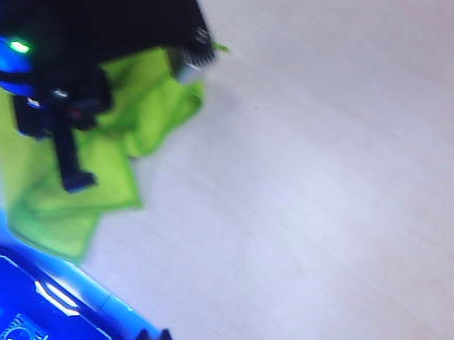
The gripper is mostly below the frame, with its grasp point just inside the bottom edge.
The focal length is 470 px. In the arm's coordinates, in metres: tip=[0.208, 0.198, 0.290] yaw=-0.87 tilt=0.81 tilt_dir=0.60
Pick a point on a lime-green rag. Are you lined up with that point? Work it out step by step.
Lime-green rag: pixel (54, 221)
Spot straight below the gripper: (151, 289)
Offset right in the image ~ -0.073 m
Offset up in the image ~ 0.048 m
Image right, in the arm's axes = (cos(yaw), sin(yaw)) = (cos(-0.87), sin(-0.87)) = (0.645, -0.764)
Image up, in the arm's axes = (-sin(yaw), cos(yaw)) = (0.764, 0.645)
Move = offset right * image right + offset up * image up = -0.073 * (0.645, -0.764) + 0.048 * (0.764, 0.645) = (-0.010, 0.087) m
Target = tip + move = (0.208, 0.198) + (-0.010, 0.087) = (0.198, 0.285) m
Length of the move = sqrt((-0.010)**2 + 0.087**2) = 0.088 m
Lined up (within 0.02 m)? 0.088 >= 0.02, so no
